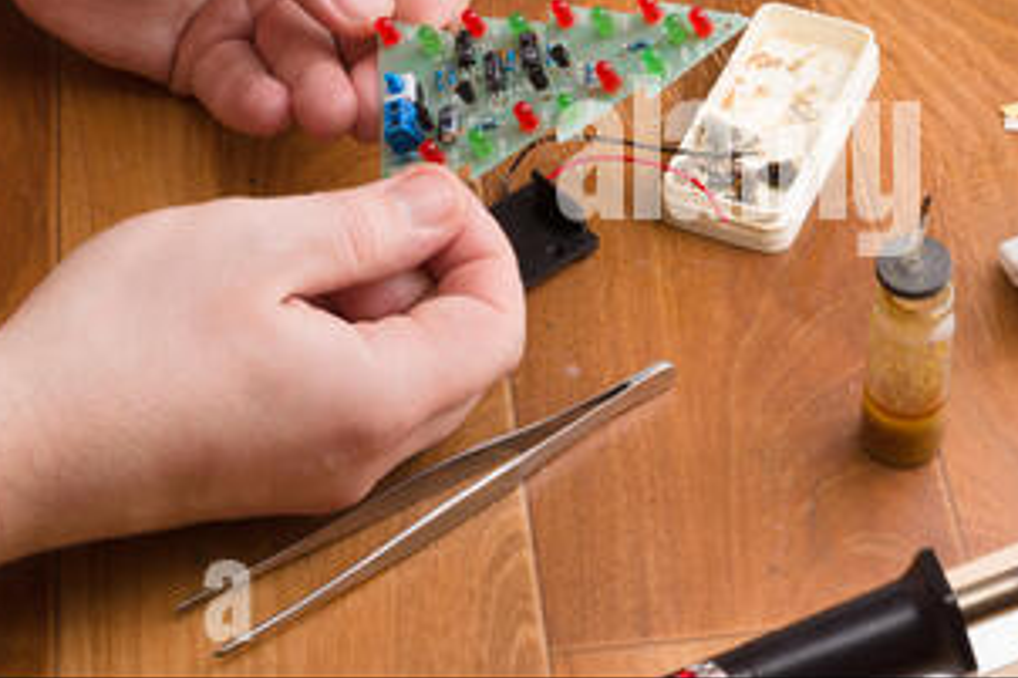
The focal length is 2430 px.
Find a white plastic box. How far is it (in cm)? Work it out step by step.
Position in the image: (773, 123)
Edge pixels: (706, 234), (841, 18)
Size in pixels = √((841 − 706)² + (234 − 18)²) = 255 px
Actual size ≈ 6.5 cm
Depth = focal length × actual size / size in pixels = 2430 × 6.5 / 255 = 61.9 cm
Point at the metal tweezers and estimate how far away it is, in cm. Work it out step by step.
Position in the image: (460, 507)
Edge pixels: (176, 612), (672, 369)
Size in pixels = √((672 − 176)² + (612 − 369)²) = 552 px
Actual size ≈ 12.8 cm
Depth = focal length × actual size / size in pixels = 2430 × 12.8 / 552 = 56.3 cm
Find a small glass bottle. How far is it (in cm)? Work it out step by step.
Position in the image: (908, 352)
Edge pixels: (898, 467), (925, 204)
Size in pixels = √((925 − 898)² + (467 − 204)²) = 264 px
Actual size ≈ 5.9 cm
Depth = focal length × actual size / size in pixels = 2430 × 5.9 / 264 = 54.3 cm
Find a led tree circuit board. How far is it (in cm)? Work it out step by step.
Position in the image: (530, 75)
Edge pixels: (382, 113), (746, 21)
Size in pixels = √((746 − 382)² + (113 − 21)²) = 375 px
Actual size ≈ 9.6 cm
Depth = focal length × actual size / size in pixels = 2430 × 9.6 / 375 = 62.2 cm
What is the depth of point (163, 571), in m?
0.545
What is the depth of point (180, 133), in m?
0.624
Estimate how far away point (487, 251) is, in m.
0.564
